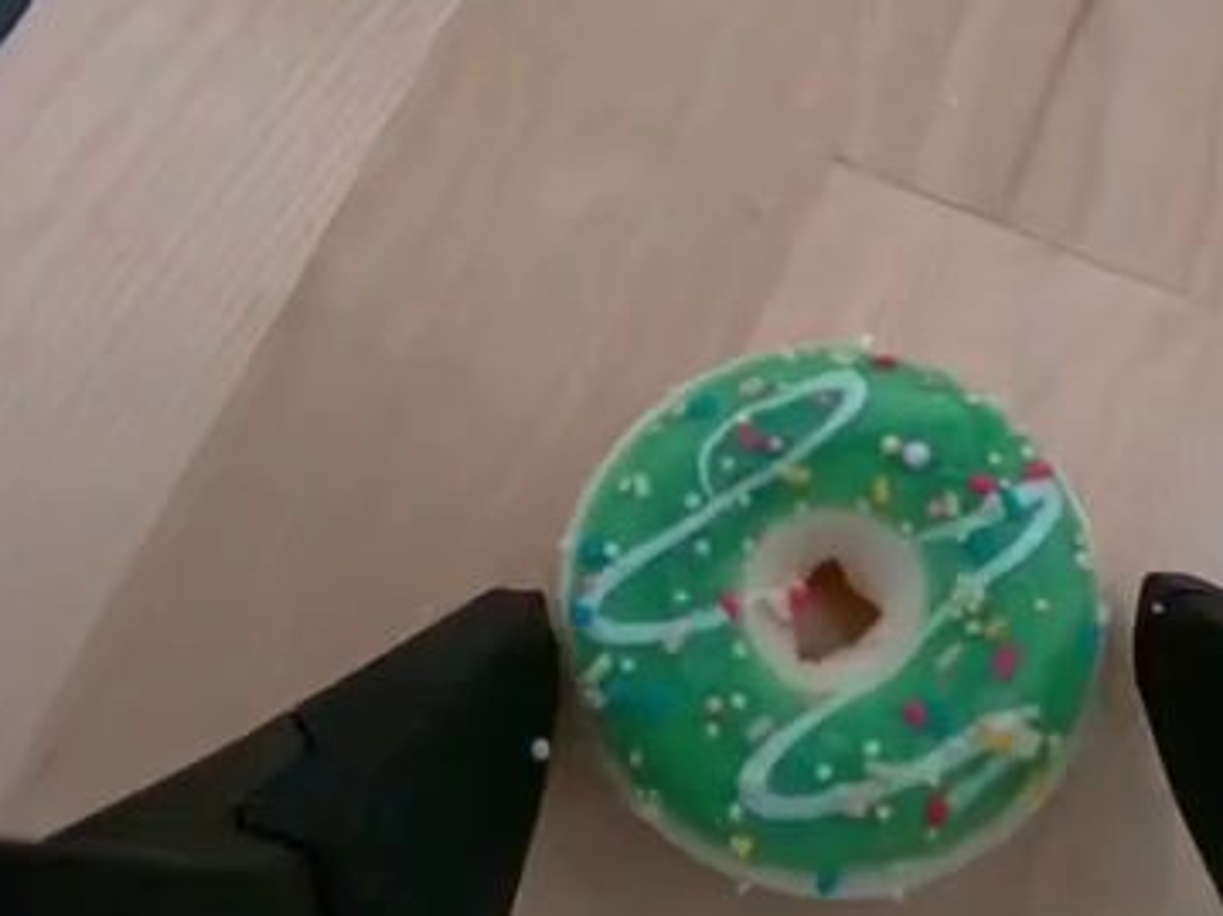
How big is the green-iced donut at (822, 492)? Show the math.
True size ≈ 4.6 cm
Opposite edges: (709, 371), (957, 867)
Apparent size = √((957 − 709)² + (867 − 371)²) = 555 px
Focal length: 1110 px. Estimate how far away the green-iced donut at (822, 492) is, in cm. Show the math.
Depth = focal length × true size / apparent size = 1110 × 4.6 / 555 = 9.2 cm
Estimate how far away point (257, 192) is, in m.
0.110
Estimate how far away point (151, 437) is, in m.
0.103
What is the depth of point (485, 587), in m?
0.102
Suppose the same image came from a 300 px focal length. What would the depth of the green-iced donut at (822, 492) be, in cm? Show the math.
Depth = focal length × true size / apparent size = 300 × 4.6 / 555 = 2.5 cm
